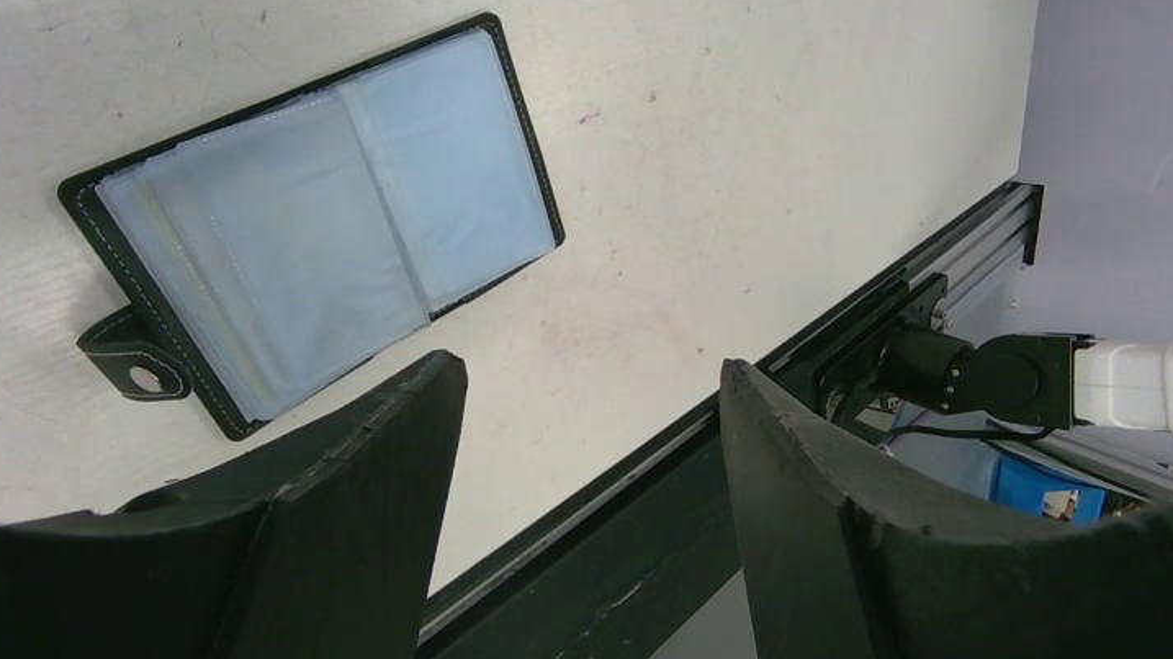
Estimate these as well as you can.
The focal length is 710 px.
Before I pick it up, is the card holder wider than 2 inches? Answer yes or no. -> yes
